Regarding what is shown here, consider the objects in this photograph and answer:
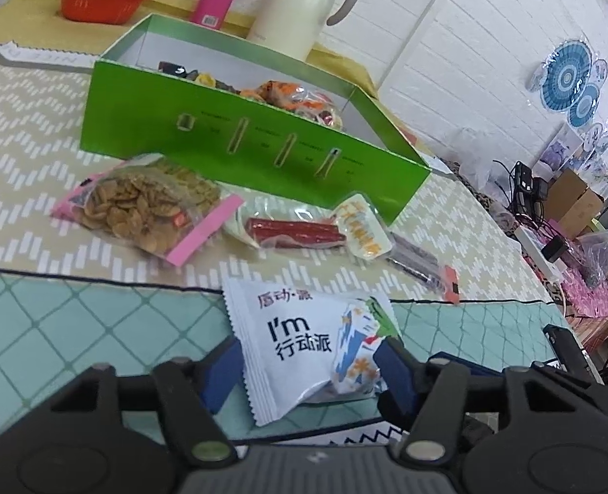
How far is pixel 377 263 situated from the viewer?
0.934 ft

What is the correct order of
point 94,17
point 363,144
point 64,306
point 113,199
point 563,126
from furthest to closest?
point 563,126
point 94,17
point 363,144
point 113,199
point 64,306

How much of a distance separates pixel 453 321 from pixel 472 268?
11.7 centimetres

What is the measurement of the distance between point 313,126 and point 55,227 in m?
0.180

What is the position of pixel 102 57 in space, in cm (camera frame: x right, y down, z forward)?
(-13.2, -12.3, 18.7)

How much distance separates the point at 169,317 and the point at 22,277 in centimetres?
7.9

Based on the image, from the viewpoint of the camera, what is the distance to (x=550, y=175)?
1339mm

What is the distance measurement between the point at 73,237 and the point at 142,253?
4.1 cm

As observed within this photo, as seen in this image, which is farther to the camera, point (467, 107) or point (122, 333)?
point (467, 107)

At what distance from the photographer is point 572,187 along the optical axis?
1.241 metres

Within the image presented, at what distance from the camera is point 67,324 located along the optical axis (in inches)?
5.35

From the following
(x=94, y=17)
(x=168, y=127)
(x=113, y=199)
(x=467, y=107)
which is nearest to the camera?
(x=113, y=199)

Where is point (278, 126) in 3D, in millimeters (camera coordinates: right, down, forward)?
(-18, -84, 243)

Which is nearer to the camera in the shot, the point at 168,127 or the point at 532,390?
the point at 532,390

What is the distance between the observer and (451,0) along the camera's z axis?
713mm

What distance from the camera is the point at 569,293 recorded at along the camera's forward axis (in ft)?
2.572

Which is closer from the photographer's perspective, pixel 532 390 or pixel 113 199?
pixel 532 390

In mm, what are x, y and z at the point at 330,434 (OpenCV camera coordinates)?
(12, 90, 159)

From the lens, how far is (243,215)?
0.815 ft

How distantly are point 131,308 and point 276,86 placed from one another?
282 mm

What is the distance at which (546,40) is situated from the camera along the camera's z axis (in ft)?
2.772

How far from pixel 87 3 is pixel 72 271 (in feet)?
1.681

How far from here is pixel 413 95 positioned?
0.912 meters
